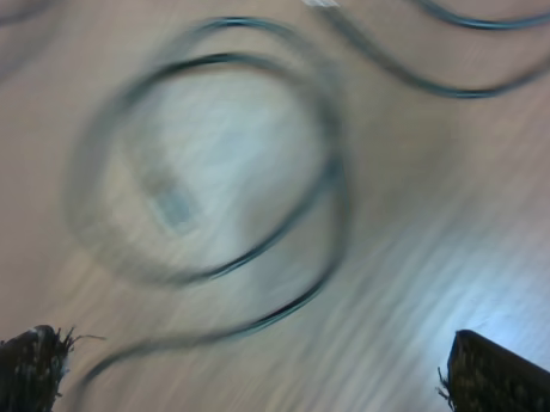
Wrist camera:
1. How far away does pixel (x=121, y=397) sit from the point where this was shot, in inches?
~10.2in.
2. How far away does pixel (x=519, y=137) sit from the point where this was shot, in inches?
~8.8in.
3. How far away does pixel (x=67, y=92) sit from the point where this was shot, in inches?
~9.1in.
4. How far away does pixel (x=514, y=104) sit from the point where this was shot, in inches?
~8.7in.
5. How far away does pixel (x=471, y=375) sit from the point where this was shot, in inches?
~3.4in.
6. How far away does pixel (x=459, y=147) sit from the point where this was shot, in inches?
~8.9in.
